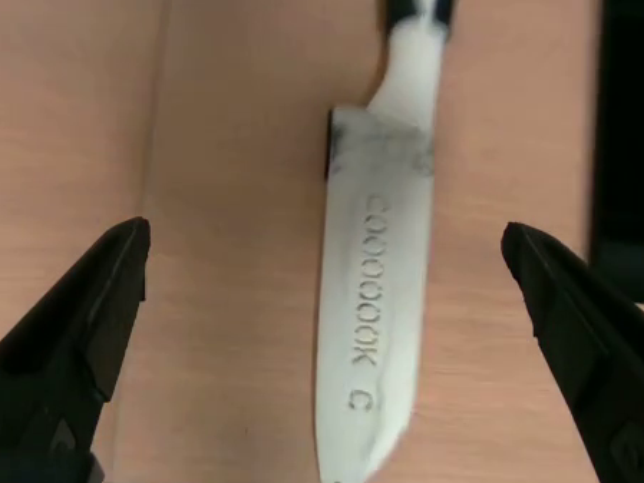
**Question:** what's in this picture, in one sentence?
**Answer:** a pale-bladed knife lying on a brown wood-look surface between two dark gripper fingers.

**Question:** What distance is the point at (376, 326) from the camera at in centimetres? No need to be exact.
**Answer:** 19 cm

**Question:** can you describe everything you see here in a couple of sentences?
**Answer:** a knife with a pale blade and a black and white handle lies on a light brown wood-look surface, with raised lettering running down the blade. two dark gripper fingers come in from the left and right, and there's a black object along the right edge.

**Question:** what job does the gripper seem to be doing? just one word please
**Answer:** grasping

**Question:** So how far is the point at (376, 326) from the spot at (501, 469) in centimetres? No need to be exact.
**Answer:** 9 cm

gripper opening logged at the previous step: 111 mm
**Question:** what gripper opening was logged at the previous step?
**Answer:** 111 mm

